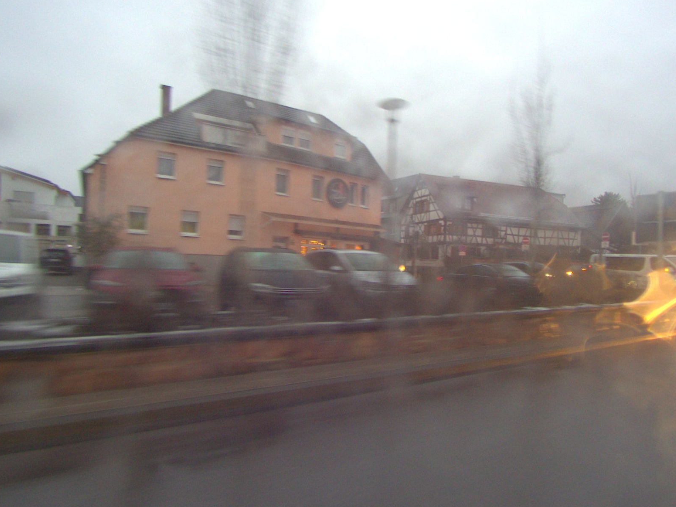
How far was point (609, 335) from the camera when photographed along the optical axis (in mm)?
8358

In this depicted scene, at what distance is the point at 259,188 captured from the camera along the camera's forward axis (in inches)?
885

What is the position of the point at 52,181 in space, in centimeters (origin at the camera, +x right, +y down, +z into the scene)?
(-2675, -647, 3891)

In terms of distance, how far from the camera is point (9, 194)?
123 feet

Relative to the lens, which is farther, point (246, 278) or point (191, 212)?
point (191, 212)

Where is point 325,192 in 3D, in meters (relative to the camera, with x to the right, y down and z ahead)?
(-0.79, -3.52, 25.14)

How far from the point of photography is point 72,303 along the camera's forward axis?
15.8ft

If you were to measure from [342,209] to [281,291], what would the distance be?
19.5 meters

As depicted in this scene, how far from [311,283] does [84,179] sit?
15958 mm

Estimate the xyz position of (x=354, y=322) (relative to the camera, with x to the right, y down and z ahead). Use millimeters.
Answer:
(218, 898, 5643)

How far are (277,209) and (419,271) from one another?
16.4 m

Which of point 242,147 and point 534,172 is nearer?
point 242,147

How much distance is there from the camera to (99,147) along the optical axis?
18256 millimetres

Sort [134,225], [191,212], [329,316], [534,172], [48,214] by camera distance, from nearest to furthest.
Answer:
[329,316] < [534,172] < [134,225] < [191,212] < [48,214]

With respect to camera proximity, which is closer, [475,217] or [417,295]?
[417,295]

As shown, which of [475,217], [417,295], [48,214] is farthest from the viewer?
[475,217]

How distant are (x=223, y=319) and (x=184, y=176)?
16.9 m

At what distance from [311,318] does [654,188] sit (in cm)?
1609

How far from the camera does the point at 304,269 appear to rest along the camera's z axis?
616 cm

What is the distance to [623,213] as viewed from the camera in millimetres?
29198

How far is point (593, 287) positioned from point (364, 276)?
21.1ft

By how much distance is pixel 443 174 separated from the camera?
47042mm

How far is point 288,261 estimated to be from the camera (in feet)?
21.5
